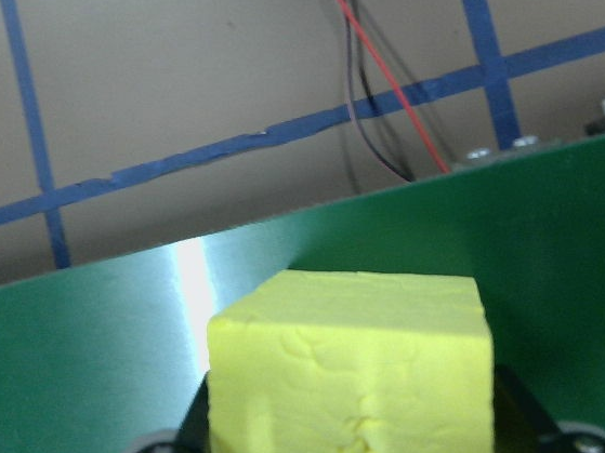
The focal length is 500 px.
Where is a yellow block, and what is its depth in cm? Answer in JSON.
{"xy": [339, 367], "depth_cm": 12.6}
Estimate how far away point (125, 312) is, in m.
0.18
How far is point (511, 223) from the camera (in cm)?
15.0
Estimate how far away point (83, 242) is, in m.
0.28
